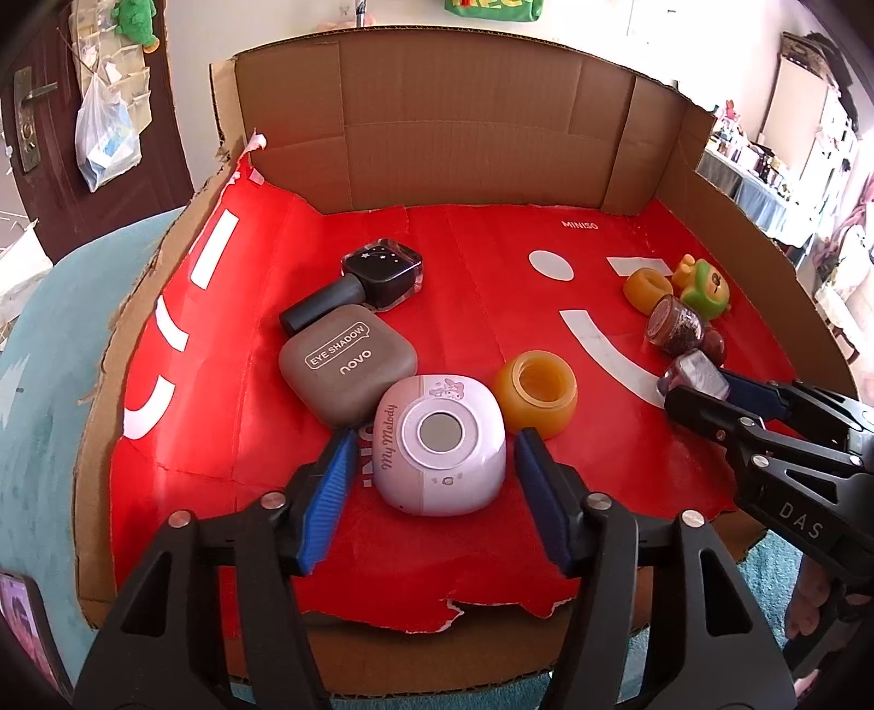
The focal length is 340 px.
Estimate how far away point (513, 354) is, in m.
0.16
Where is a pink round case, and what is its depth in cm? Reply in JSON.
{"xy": [438, 427], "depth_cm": 10.8}
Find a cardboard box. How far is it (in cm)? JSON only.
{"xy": [371, 119], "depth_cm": 18.1}
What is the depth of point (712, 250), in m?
0.20
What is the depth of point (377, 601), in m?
0.08
